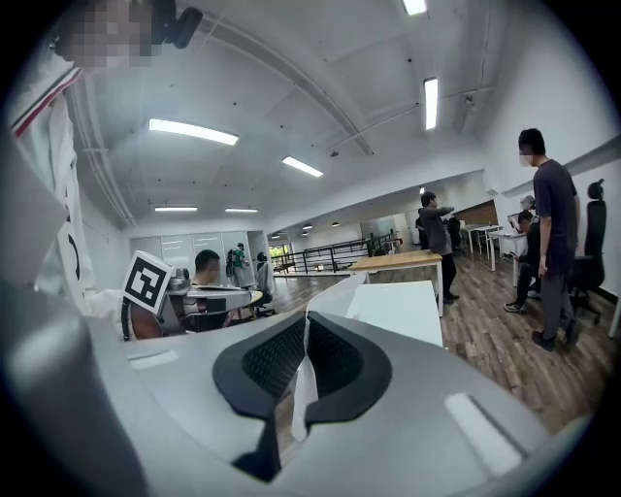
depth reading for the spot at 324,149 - 3.12 m.
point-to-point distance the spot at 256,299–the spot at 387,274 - 3.07 m.
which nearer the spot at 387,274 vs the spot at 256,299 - The spot at 256,299.
